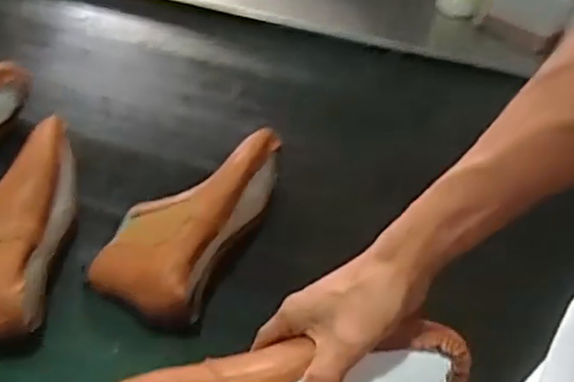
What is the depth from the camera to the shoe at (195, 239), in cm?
77.6
